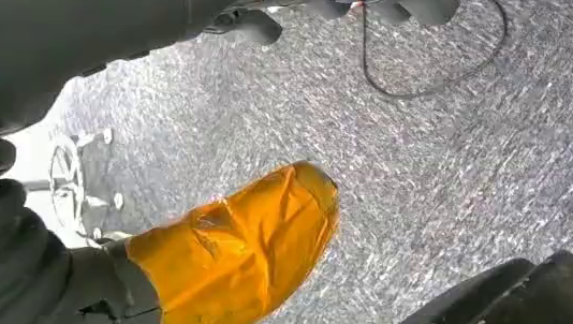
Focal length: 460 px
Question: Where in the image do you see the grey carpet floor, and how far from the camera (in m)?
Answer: (563,116), 0.496 meters

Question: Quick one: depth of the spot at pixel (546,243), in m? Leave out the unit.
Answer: 0.516

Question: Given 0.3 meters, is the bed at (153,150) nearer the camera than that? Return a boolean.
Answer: can't see any bed

